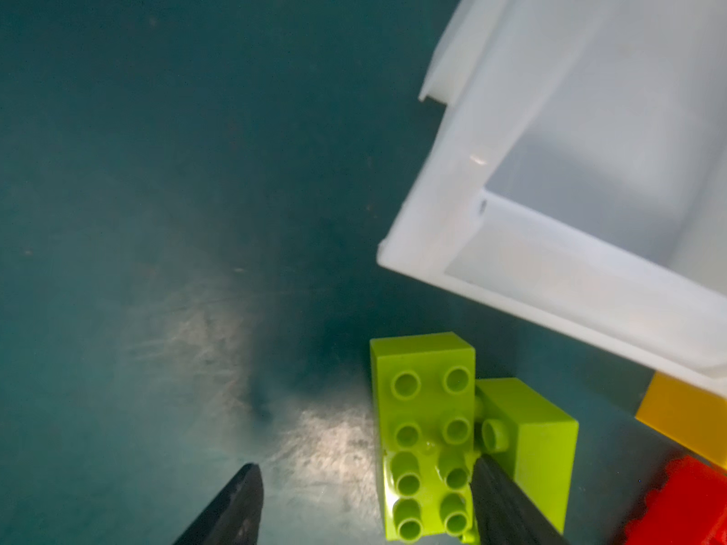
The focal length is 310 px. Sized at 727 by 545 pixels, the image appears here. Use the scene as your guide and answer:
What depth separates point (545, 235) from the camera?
6.6cm

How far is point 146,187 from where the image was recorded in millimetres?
97

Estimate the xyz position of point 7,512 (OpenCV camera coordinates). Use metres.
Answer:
(-0.126, 0.079, 0.099)

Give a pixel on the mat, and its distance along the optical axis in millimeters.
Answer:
[121,189], 96 millimeters

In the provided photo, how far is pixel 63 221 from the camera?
9.5 centimetres

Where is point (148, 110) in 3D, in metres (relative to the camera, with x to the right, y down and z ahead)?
(-0.065, -0.045, 0.095)

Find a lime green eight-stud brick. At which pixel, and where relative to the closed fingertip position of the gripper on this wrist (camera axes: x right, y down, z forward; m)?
(425, 425), offset (0.021, -0.014, 0.003)

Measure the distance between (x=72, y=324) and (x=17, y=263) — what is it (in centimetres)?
2.3

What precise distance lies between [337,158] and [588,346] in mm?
116

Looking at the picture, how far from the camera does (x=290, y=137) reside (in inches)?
3.95

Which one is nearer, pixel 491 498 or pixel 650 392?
pixel 491 498

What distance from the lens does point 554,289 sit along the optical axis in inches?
2.99

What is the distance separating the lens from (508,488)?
0.245 ft

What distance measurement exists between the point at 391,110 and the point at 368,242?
4.0 cm

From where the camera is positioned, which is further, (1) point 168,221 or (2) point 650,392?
(2) point 650,392

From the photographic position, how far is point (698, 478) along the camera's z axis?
0.119 m

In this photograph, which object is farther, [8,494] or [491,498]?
[8,494]

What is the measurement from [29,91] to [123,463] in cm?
11.3

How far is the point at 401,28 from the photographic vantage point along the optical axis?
0.101m
